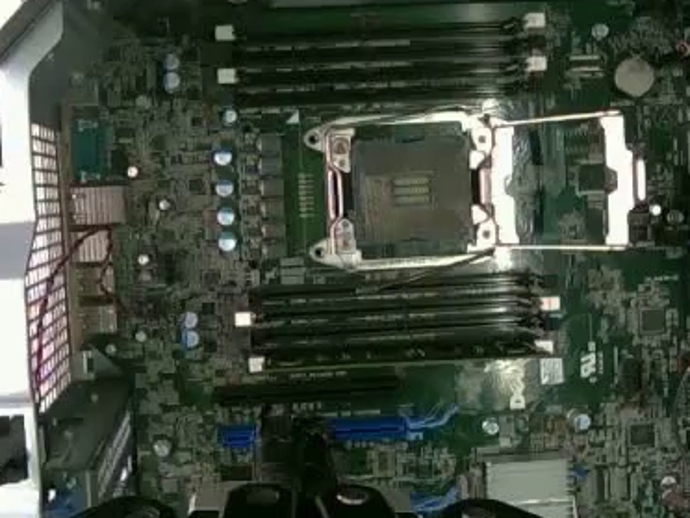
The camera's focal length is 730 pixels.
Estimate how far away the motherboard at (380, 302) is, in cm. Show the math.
Physical size ≈ 23.7 cm
Edge pixels: (370, 9), (387, 488)
Apparent size = √((387 − 370)² + (488 − 9)²) = 479 px
Distance from the camera = focal length × physical size ÷ apparent size = 730 × 23.7 ÷ 479 = 36.1 cm
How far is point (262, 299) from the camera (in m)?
0.357
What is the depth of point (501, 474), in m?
0.363
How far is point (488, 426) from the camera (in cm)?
36.6
